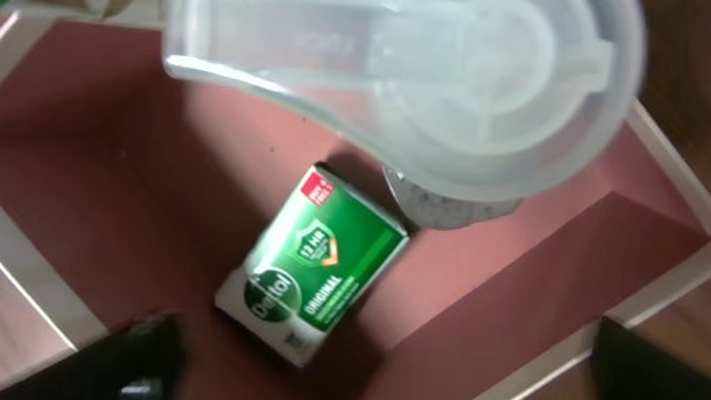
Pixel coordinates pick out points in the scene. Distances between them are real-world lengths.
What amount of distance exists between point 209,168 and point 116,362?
0.17 metres

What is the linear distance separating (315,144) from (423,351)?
113mm

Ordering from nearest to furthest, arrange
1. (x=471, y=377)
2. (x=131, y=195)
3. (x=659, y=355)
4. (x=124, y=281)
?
(x=659, y=355)
(x=471, y=377)
(x=124, y=281)
(x=131, y=195)

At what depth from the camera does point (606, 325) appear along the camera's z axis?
0.286 feet

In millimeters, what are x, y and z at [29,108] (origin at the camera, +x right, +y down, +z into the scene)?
(-127, -36, 177)

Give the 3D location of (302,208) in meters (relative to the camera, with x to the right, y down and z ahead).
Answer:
(-0.024, 0.004, 0.201)

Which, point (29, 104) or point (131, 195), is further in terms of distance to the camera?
point (131, 195)

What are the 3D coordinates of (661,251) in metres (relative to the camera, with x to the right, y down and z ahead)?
(0.100, 0.017, 0.139)

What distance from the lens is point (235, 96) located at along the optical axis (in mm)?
225

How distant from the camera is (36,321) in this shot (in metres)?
0.27

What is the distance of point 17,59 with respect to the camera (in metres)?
0.15

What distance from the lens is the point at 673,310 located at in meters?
0.21

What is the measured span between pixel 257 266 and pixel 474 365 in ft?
0.34

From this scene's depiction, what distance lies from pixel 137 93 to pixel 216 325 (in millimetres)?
123

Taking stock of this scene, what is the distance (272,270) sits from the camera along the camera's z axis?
8.22 inches

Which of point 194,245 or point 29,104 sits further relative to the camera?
point 194,245

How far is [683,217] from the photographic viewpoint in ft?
0.45

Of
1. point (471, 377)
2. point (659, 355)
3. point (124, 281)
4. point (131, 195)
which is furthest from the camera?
point (131, 195)

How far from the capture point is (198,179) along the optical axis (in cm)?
23.7

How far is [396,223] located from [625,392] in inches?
4.99

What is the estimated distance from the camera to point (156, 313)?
0.640ft

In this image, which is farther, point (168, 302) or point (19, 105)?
point (168, 302)

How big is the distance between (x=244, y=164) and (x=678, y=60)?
0.21m
